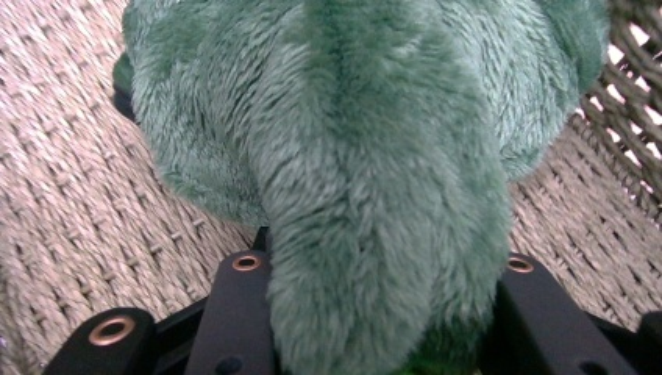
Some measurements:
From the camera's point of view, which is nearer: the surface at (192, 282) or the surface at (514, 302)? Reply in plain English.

In the comparison between the surface at (192, 282) and the surface at (514, 302), the closer to the camera is the surface at (514, 302).

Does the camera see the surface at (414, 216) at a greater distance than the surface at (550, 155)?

nope

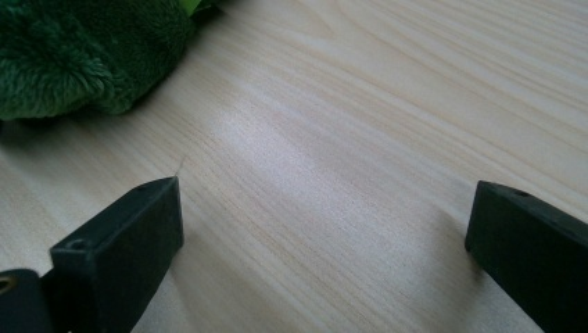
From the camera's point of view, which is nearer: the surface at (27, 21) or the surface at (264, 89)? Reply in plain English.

In the comparison between the surface at (27, 21) and the surface at (264, 89), the closer to the camera is the surface at (27, 21).

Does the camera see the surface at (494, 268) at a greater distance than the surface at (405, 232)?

nope

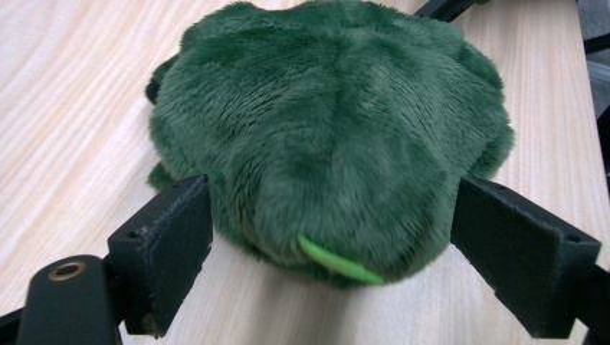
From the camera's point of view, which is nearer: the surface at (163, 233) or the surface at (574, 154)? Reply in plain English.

In the comparison between the surface at (163, 233) and the surface at (574, 154), the closer to the camera is the surface at (163, 233).

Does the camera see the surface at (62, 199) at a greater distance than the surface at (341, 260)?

yep

